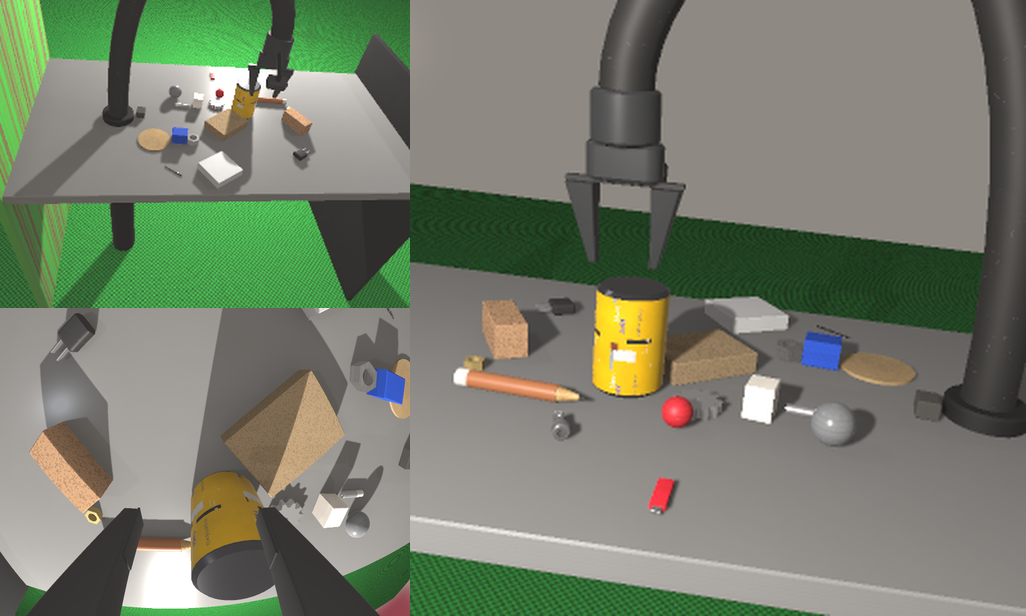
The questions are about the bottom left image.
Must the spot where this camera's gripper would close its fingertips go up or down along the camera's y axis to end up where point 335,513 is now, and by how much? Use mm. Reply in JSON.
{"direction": "down", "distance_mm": 35}

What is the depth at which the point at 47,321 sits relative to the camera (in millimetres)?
137

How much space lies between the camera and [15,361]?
14.6 centimetres

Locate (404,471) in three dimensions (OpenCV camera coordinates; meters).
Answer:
(0.359, 0.017, 0.241)

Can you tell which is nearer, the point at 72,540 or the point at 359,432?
the point at 359,432

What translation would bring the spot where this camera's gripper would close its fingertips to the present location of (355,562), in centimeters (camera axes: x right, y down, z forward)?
(33.6, 19.3, 22.6)

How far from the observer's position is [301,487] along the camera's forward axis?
0.233 meters

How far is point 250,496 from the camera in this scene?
173 mm

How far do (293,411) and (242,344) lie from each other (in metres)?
0.078

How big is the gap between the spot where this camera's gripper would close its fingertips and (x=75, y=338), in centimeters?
18.8

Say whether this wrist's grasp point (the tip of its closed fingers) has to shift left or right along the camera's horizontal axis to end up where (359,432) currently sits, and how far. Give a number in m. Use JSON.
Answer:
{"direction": "right", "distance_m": 0.201}

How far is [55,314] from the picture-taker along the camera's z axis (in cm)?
13.5

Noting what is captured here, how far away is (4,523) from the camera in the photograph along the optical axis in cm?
23.7

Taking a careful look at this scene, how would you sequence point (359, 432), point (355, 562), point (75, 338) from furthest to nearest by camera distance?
point (355, 562) > point (359, 432) > point (75, 338)

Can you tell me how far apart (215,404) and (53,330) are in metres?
0.196

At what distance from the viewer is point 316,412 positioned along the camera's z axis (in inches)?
6.72

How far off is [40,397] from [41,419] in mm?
26

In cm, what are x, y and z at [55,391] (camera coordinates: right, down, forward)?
(-16.0, -7.6, 16.9)

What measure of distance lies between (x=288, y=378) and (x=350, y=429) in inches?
4.27

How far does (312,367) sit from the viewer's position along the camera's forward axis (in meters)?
0.177

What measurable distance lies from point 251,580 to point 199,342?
0.203m

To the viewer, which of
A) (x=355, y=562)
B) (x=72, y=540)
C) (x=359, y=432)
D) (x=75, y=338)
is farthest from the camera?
(x=355, y=562)

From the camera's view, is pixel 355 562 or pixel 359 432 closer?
pixel 359 432

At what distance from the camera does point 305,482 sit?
0.756ft

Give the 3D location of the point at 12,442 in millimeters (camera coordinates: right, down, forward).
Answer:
(-255, -25, 185)
